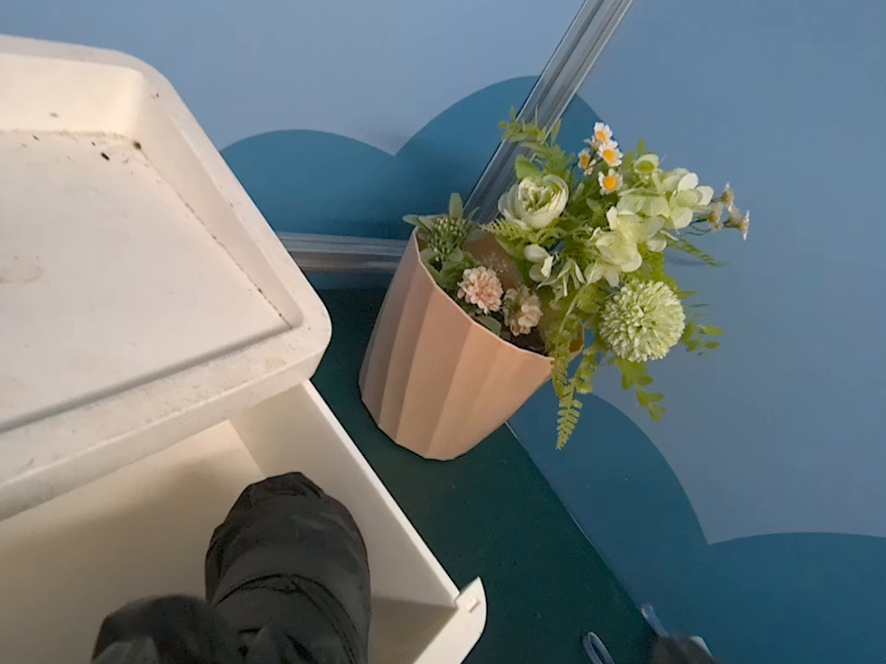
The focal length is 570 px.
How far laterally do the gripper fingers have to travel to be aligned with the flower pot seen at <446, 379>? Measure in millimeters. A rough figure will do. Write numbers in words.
Thirty-six millimetres right
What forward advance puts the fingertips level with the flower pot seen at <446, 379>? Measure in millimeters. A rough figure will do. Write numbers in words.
Three hundred sixty-eight millimetres
